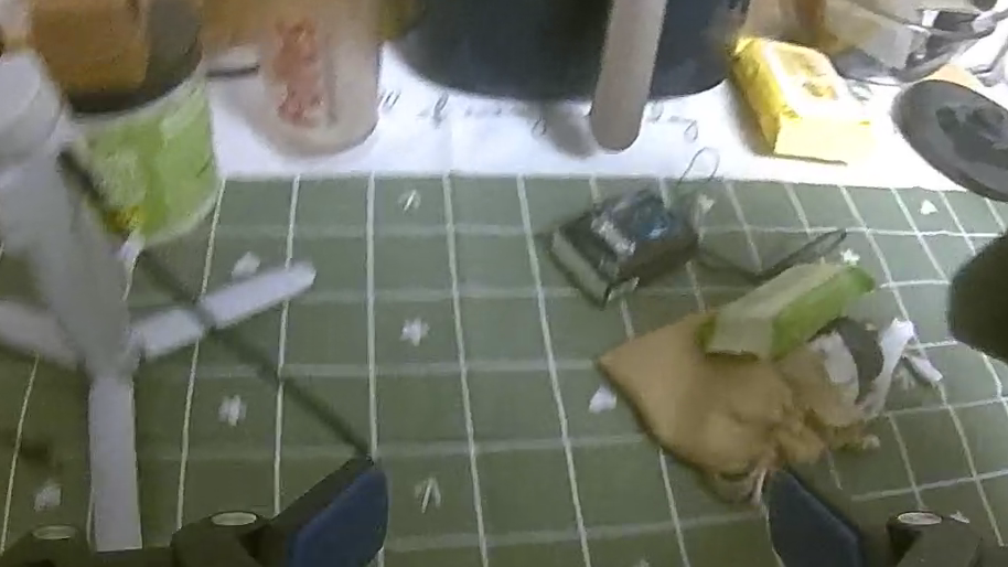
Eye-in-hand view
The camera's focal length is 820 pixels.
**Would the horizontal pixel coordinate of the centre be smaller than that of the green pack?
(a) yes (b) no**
a

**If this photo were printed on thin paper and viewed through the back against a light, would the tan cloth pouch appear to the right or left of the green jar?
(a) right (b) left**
b

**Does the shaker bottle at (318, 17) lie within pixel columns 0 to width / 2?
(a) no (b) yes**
b

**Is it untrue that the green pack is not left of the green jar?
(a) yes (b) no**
b

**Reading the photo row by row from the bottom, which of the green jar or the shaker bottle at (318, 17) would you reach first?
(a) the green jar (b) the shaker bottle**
a

